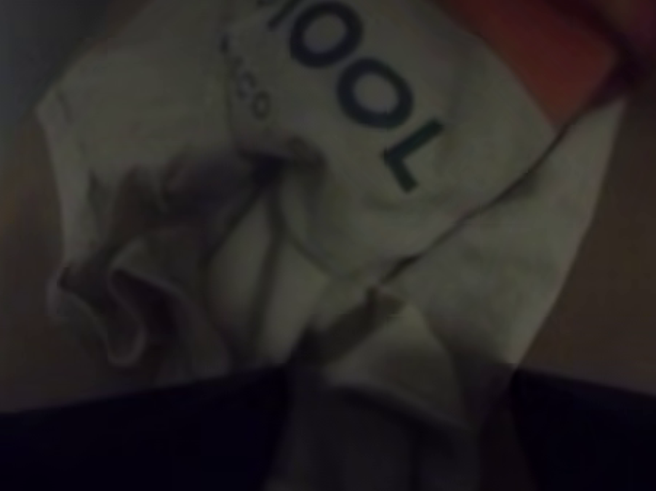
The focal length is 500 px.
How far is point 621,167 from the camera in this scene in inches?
4.66

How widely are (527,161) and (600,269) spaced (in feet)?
0.113

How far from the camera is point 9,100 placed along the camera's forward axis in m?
0.428

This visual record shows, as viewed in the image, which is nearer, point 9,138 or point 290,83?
point 290,83

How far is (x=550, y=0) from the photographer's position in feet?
0.324

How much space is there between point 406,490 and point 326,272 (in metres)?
0.057

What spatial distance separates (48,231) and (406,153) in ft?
0.759

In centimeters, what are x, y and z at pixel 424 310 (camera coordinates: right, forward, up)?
(2.3, 11.8, -1.6)

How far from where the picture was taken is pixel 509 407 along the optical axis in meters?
0.110

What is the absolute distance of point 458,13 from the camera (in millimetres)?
104

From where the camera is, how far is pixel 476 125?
10.5 cm

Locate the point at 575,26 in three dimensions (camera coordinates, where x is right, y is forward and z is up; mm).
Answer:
(56, 99, 52)

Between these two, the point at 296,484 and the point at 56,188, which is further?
the point at 56,188

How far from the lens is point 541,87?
0.101 m

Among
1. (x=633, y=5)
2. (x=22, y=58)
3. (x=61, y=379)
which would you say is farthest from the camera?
(x=22, y=58)

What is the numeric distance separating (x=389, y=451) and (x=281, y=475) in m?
0.029

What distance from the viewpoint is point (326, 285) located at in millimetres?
127

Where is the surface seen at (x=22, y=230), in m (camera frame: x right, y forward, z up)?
(-0.197, 0.279, 0.010)

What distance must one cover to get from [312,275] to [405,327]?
2.8 cm

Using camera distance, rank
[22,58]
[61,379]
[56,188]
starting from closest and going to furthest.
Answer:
[61,379], [56,188], [22,58]

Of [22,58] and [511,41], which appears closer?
[511,41]

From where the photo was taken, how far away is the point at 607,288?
11.0cm

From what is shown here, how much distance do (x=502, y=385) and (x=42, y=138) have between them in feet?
1.112
